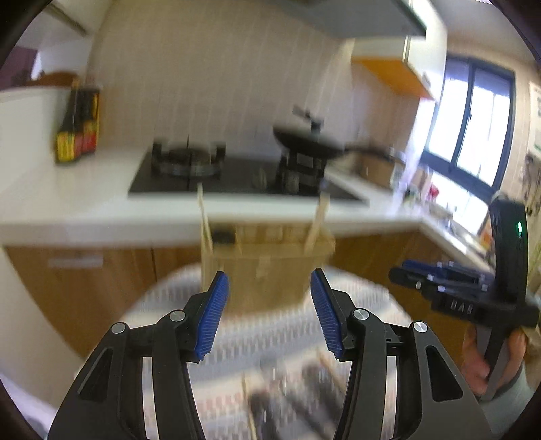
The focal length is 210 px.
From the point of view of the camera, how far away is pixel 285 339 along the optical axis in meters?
0.299

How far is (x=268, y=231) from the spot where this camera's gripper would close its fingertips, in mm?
200

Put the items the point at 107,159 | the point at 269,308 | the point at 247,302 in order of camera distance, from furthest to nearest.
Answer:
the point at 107,159 → the point at 269,308 → the point at 247,302

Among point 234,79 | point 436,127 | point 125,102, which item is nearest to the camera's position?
point 125,102

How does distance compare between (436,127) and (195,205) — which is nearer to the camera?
(195,205)

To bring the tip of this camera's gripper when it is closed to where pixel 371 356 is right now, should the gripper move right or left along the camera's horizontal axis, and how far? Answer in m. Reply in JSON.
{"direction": "right", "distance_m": 0.035}

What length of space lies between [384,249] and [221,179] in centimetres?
70.1

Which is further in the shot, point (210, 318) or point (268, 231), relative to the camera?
point (268, 231)

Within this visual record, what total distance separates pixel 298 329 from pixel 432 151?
1.707 m

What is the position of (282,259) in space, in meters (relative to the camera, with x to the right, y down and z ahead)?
(0.015, 0.045, 0.267)

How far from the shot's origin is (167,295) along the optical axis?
312 millimetres

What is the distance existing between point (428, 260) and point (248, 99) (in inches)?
44.35

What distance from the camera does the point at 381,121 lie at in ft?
3.835

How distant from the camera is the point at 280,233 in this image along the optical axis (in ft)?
1.109

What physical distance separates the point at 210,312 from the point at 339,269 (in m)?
0.672

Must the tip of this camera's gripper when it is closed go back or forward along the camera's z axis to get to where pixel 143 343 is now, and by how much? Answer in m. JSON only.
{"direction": "back", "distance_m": 0.068}

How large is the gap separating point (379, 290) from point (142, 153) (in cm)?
85.8

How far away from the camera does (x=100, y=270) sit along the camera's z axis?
0.305 meters

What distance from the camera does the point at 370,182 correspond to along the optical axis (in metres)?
1.113

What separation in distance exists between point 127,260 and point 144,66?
2.433 ft

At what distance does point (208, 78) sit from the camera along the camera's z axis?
667 mm

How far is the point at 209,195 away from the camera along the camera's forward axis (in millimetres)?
423

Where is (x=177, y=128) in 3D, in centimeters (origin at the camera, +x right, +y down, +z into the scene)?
(-38.4, -39.8, 73.3)

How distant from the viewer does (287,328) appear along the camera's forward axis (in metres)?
0.319

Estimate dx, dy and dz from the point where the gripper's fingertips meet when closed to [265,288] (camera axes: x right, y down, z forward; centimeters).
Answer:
(-0.7, 6.0, 16.5)

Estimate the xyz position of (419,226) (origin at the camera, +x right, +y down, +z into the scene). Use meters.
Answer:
(0.719, 0.009, 0.816)

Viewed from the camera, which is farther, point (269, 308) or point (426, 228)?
point (426, 228)
